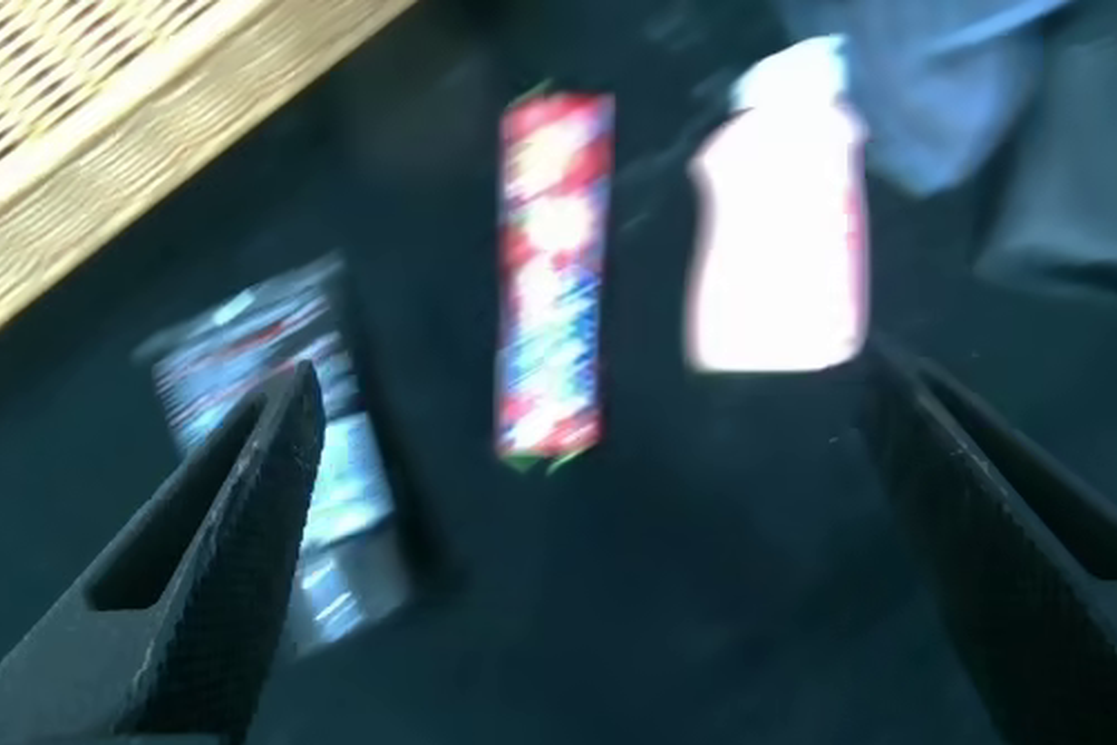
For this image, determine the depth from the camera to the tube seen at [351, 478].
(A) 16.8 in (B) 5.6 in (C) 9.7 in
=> (C)
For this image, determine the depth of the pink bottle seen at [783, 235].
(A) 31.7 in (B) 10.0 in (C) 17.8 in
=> (B)
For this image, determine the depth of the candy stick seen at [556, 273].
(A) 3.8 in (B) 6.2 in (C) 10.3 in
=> (C)
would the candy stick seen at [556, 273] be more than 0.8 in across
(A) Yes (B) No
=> (A)
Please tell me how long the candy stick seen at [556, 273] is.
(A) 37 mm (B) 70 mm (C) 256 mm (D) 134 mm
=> (D)
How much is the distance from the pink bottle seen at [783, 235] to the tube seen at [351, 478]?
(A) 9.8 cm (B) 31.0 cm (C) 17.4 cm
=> (C)
